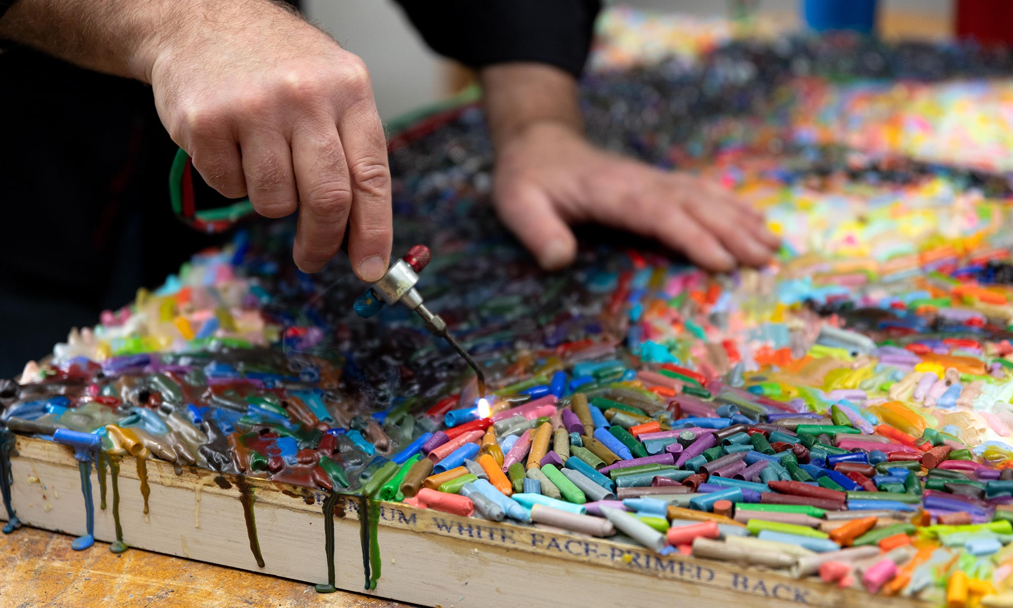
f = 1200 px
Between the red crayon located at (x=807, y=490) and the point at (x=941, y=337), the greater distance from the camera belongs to the point at (x=941, y=337).
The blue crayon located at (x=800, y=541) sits 56 centimetres from the camera.
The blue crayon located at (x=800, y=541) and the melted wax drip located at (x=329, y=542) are 24 centimetres apart.
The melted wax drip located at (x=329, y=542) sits 63 centimetres from the camera.
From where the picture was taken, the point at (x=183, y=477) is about 64 centimetres away.
